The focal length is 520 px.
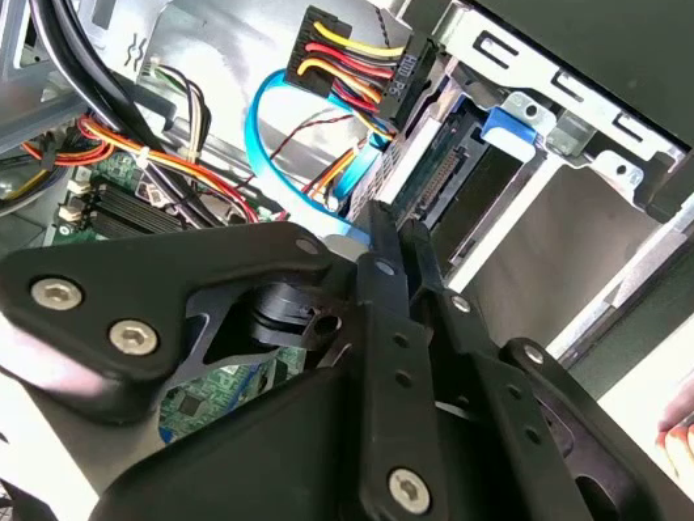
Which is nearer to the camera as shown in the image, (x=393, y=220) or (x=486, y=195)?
(x=393, y=220)

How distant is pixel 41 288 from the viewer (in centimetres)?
7.0

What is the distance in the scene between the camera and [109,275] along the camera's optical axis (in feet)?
0.257

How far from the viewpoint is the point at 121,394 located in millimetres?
66

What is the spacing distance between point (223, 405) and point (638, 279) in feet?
1.090

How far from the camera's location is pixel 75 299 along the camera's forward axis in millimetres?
72

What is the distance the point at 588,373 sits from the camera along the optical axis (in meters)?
0.181

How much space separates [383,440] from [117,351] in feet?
0.122

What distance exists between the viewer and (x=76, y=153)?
11.50 inches

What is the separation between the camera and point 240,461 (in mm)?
67

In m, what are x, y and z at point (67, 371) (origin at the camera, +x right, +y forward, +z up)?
(-0.035, 0.065, -0.014)

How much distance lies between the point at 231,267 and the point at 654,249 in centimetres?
13.9

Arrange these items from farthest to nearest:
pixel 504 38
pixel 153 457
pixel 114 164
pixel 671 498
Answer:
1. pixel 114 164
2. pixel 504 38
3. pixel 671 498
4. pixel 153 457

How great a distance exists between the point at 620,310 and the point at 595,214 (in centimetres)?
7.0

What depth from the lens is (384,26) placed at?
28.8 cm

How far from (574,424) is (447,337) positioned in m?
0.031

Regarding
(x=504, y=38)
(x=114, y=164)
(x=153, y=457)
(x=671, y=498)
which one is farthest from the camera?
(x=114, y=164)

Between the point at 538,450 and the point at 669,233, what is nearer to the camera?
the point at 538,450

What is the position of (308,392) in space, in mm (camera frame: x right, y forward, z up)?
(-6, 83, -21)

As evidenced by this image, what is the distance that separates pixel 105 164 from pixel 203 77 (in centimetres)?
8.1

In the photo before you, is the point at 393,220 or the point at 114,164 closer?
the point at 393,220

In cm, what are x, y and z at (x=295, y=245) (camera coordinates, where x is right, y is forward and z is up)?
(-1.1, 11.1, 0.3)

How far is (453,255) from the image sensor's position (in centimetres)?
18.6
